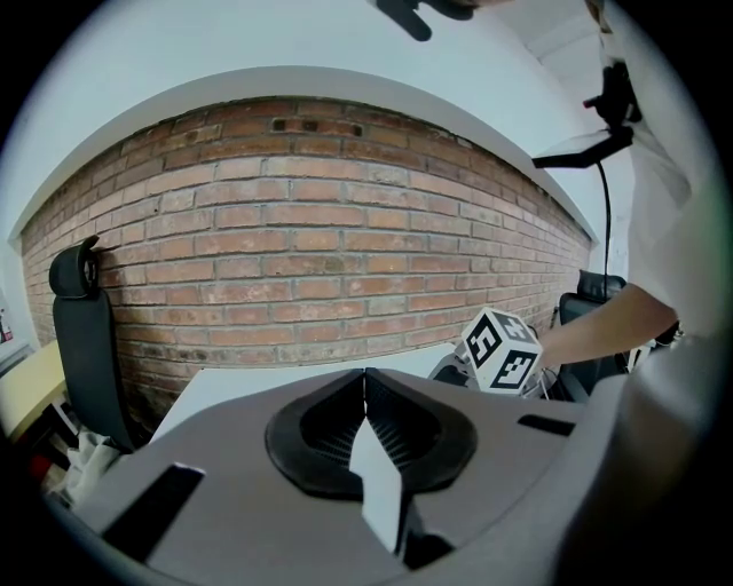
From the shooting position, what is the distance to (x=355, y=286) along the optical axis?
44.4cm

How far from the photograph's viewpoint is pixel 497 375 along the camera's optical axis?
146 millimetres

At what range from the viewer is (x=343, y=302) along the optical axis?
0.444 meters

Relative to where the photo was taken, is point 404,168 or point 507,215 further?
point 507,215

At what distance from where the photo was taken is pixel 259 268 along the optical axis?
37.0 cm

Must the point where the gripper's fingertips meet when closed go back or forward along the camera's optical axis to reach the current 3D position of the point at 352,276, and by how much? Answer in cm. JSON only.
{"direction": "forward", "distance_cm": 32.6}

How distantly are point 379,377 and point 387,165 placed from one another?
0.486m

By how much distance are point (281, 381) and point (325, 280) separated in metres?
0.281

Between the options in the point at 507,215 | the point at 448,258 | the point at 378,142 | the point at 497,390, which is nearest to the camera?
the point at 497,390

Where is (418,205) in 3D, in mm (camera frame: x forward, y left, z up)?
(442, -150, 235)

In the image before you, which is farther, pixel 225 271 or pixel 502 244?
pixel 502 244

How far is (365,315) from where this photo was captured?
469mm

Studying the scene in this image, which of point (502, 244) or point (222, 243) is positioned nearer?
point (222, 243)

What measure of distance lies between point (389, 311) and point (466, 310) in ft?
1.027

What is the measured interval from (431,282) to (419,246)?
11.5cm

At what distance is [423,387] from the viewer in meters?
0.078

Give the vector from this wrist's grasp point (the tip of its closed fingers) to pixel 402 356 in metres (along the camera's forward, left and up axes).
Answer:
(0.407, -0.111, -0.158)

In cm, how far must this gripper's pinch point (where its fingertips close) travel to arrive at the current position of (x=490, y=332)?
14.9

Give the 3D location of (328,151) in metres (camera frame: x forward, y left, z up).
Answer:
(0.349, 0.088, 0.335)

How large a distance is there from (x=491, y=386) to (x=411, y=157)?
540 mm

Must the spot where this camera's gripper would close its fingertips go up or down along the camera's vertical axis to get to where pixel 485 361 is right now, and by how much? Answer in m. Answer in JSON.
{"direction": "down", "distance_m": 0.028}

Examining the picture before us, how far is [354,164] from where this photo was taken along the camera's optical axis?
1.226 ft

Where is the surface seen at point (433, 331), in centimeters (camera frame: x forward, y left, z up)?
(54.9, -23.1, -14.0)

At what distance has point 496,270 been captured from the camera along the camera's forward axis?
0.585 meters

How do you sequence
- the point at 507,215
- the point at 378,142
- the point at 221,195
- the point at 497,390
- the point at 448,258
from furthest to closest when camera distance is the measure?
1. the point at 507,215
2. the point at 448,258
3. the point at 378,142
4. the point at 221,195
5. the point at 497,390

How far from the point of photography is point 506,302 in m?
0.651

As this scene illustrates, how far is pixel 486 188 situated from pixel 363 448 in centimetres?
81.6
